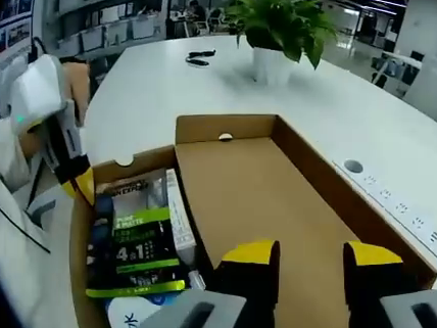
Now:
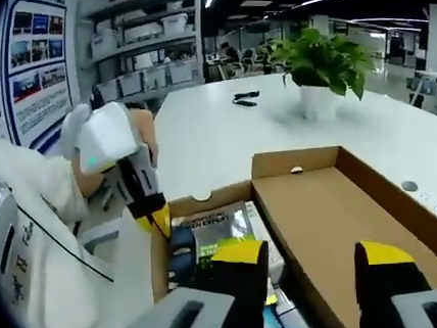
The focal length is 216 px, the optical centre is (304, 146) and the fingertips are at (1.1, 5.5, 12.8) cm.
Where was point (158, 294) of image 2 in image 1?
[76, 268]
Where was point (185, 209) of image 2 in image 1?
[108, 175]
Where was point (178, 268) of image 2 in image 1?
[95, 240]
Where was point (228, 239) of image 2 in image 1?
[144, 211]
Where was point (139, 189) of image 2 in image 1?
[64, 151]
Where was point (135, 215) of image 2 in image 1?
[61, 179]
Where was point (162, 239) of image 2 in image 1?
[86, 208]
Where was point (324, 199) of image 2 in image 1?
[248, 173]
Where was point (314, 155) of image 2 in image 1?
[247, 123]
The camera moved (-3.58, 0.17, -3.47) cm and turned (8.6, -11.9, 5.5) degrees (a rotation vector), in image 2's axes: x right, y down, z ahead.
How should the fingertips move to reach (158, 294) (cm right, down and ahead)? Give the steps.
Same point in image 1: (76, 268)
Lens distortion: too large to triangulate
Depth: about 13.5 cm
Right of the camera: about -14.3 cm
Down from the camera: about 14.5 cm
From the fingertips = (right, down, depth) - fingertips = (-14.3, 14.5, 13.5) - (1.1, 5.5, 12.8) = (-15.4, 9.0, 0.7) cm
Between the fingers? no
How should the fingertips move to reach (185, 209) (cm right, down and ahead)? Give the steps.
Same point in image 1: (108, 175)
Lens distortion: too large to triangulate
Depth: about 26.2 cm
Right of the camera: about -16.9 cm
Down from the camera: about 9.1 cm
From the fingertips = (right, down, depth) - fingertips = (-16.9, 9.1, 26.2) - (1.1, 5.5, 12.8) = (-18.0, 3.6, 13.4) cm
Between the fingers? no
